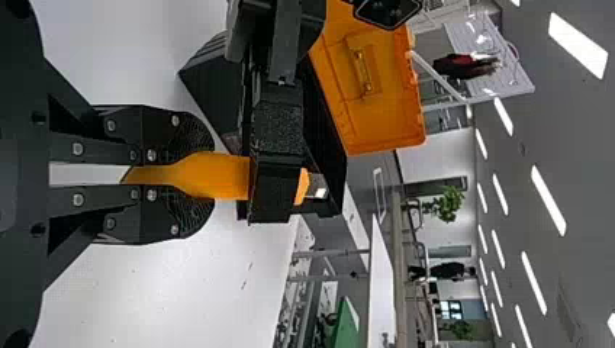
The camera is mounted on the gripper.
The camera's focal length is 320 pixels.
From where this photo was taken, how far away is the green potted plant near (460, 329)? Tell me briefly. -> The camera sees the green potted plant near (460, 329) at a depth of 975.9 centimeters.
